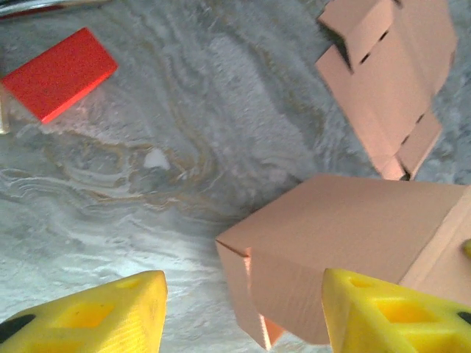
Question: Would a person facing the camera need to reach to their right to get the red block at <51, 82>?
Answer: yes

Question: If I nudge the red block at <51, 82> horizontally to increase its separation from the gripper, does it move right or left?
Answer: left

